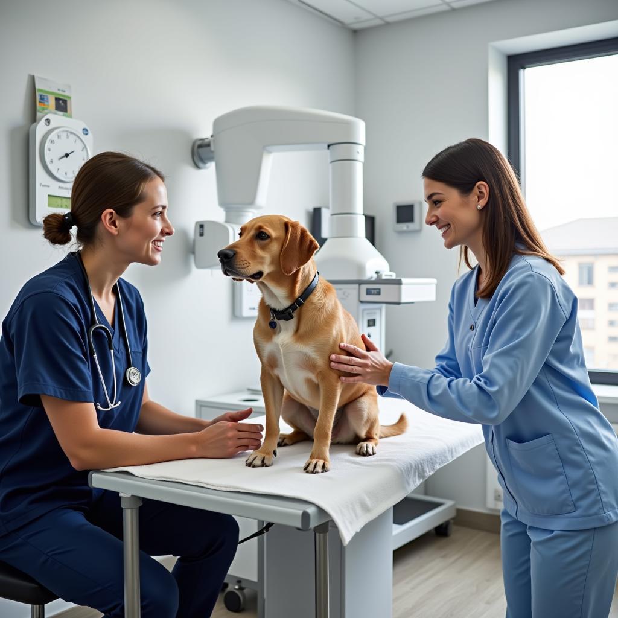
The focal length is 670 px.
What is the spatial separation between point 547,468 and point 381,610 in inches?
27.6

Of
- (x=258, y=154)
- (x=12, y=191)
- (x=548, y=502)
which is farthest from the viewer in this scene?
(x=258, y=154)

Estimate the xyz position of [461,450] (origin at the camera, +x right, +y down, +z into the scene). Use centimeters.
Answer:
(38, 35, 166)

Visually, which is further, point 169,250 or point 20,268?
point 169,250

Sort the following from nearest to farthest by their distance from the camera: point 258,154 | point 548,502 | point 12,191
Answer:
point 548,502, point 12,191, point 258,154

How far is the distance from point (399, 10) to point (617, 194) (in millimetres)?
1360

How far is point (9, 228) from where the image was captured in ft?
6.66

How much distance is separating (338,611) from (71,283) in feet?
3.16

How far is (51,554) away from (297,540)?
629 millimetres

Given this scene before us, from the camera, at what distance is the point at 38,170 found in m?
2.05

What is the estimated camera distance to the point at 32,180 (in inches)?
80.8

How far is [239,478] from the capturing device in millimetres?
1265

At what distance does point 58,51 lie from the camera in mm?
2150

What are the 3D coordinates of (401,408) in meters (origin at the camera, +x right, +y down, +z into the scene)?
(0.29, 0.31, 2.08)

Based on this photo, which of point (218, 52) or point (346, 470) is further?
point (218, 52)

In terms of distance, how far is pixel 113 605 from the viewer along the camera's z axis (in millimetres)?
1301

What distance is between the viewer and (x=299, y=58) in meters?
3.23

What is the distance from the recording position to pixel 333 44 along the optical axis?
11.3ft

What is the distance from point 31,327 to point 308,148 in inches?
56.6

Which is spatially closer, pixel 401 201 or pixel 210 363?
pixel 210 363

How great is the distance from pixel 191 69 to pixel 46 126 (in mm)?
791

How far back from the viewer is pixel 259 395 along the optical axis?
2820 millimetres

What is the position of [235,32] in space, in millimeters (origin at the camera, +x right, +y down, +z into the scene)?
(-314, -1176, 2854)
